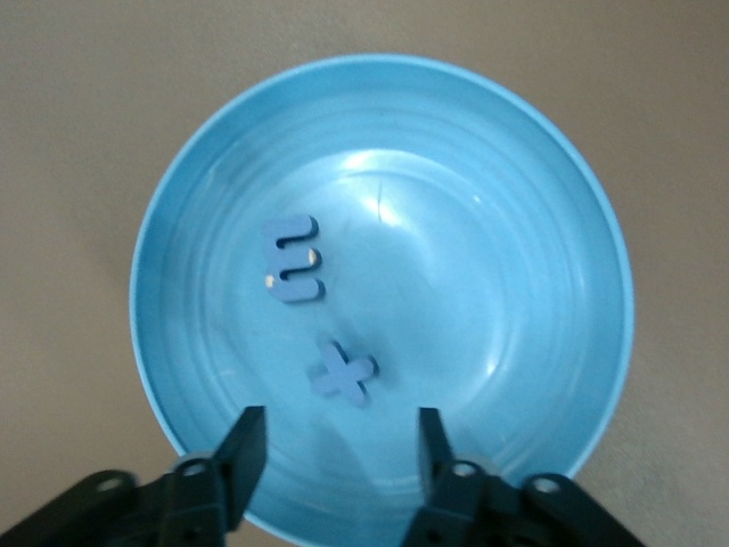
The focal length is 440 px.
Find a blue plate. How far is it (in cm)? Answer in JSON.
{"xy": [474, 270], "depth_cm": 18.4}
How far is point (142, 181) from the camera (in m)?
0.211
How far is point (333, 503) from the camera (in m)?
0.189
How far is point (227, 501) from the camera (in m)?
0.119
